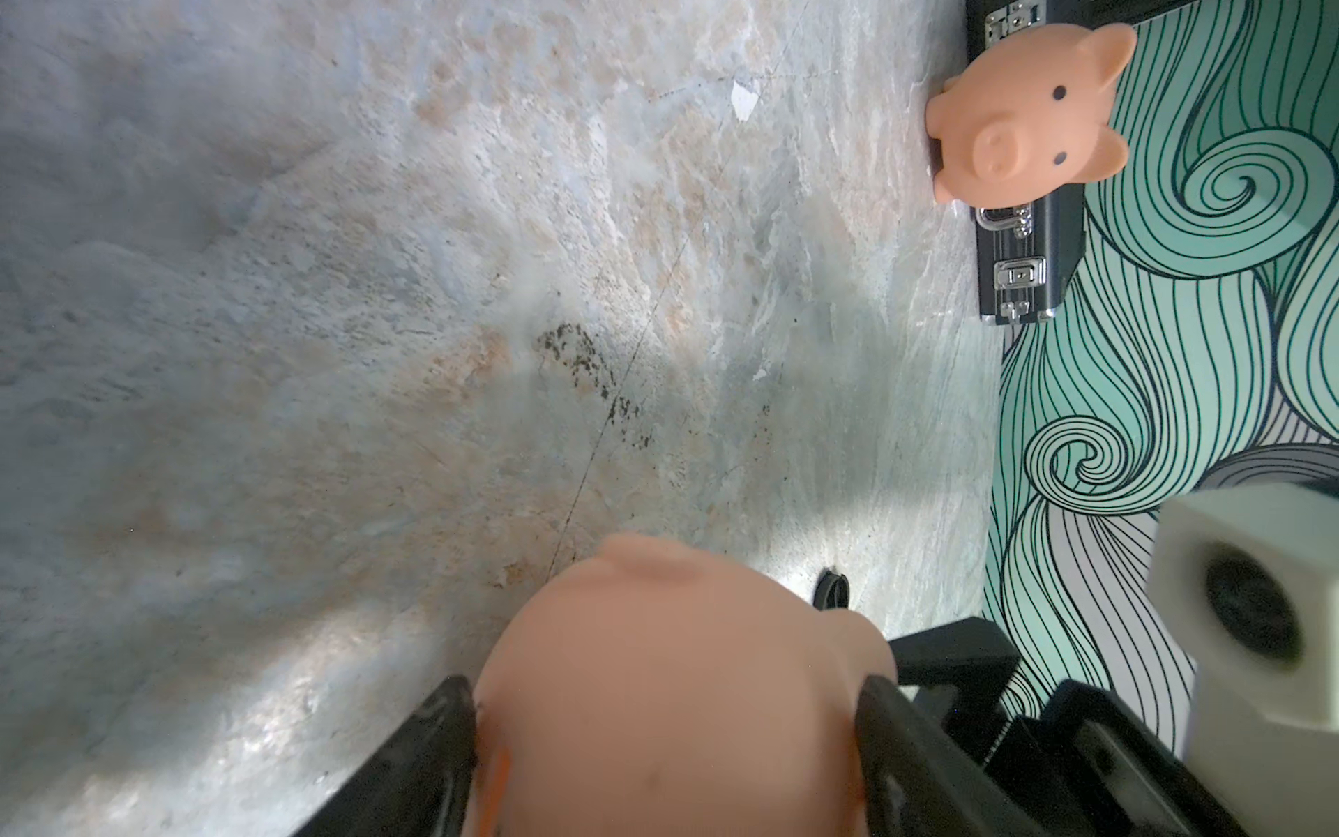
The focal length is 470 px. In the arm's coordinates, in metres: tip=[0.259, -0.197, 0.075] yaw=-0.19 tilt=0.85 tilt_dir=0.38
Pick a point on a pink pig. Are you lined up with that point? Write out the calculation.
Pink pig: pixel (1015, 117)
Spot straight below the gripper: (505, 594)
Offset right in the picture ~ 0.326 m
Offset up in the picture ~ 0.230 m
Picture right, in the arm's axes = (cos(yaw), sin(yaw)) = (cos(-0.19), sin(-0.19)) = (0.982, -0.189)
Picture up, in the arm's axes = (-sin(yaw), cos(yaw)) = (0.189, 0.982)
Move = offset right * picture right + offset up * picture up = 0.326 * (0.982, -0.189) + 0.230 * (0.189, 0.982) = (0.364, 0.164) m
Target = tip + move = (0.259, -0.197) + (0.364, 0.164) = (0.623, -0.033) m
Distance to move = sqrt(0.364**2 + 0.164**2) = 0.399 m
Lined up (within 0.02 m)? 0.399 >= 0.02, so no
